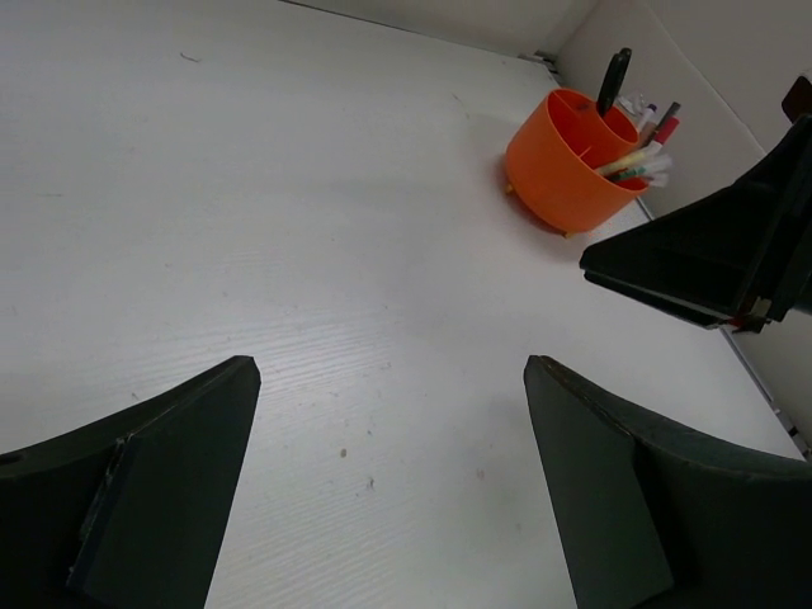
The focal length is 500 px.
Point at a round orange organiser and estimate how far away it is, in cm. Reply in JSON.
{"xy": [565, 161], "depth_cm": 49.9}
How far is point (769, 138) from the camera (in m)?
0.640
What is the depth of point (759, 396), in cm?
61.9
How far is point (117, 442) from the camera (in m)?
0.083
